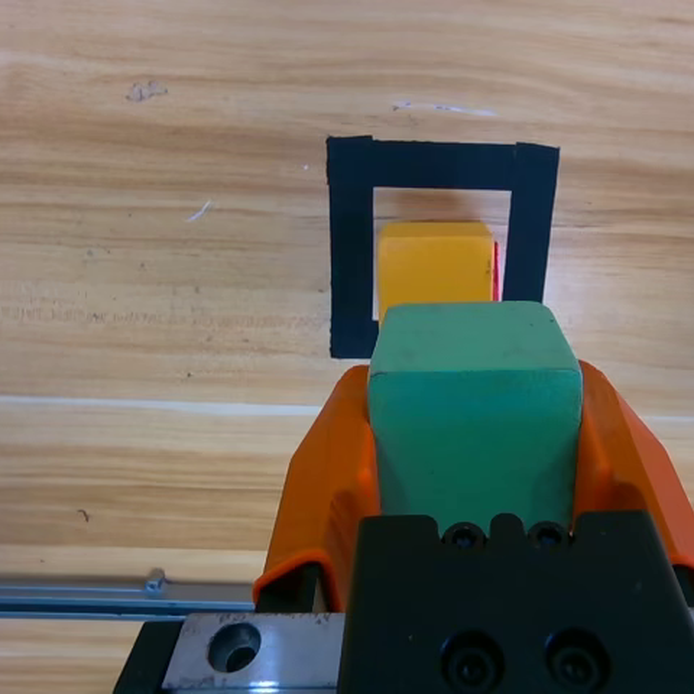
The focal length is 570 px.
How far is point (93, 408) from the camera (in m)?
0.291
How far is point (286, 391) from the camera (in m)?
0.290
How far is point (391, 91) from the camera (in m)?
0.243
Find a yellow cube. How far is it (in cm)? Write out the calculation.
Location: (431, 260)
Edge pixels: (378, 273), (493, 265)
Apparent span = sqrt((493 - 378)**2 + (273 - 265)**2) = 115 px
Actual span ~ 3.9 cm
Depth = focal length * actual span / apparent span = 570 * 3.9 / 115 = 19.3 cm
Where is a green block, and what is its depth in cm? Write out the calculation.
Location: (473, 382)
Edge pixels: (370, 417), (580, 417)
Apparent span = 580 - 370 = 210 px
Actual span ~ 4.3 cm
Depth = focal length * actual span / apparent span = 570 * 4.3 / 210 = 11.7 cm
